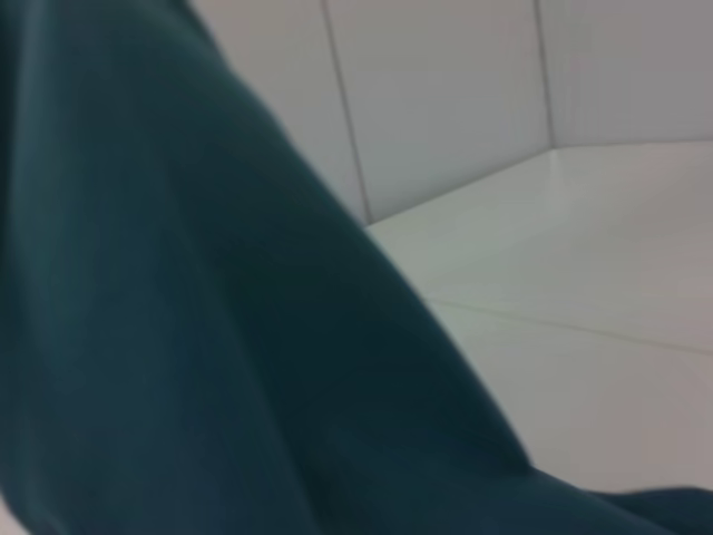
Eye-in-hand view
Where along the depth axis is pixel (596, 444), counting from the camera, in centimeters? The camera is 35.5 centimeters from pixel (596, 444).
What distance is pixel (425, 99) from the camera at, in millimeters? Estimated at 1002 millimeters.
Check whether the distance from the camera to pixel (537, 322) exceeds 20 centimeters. yes
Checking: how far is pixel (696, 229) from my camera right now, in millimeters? 643 millimeters or so.
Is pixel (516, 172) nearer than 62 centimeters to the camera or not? no
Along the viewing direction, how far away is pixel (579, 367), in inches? Approximately 17.2 inches.
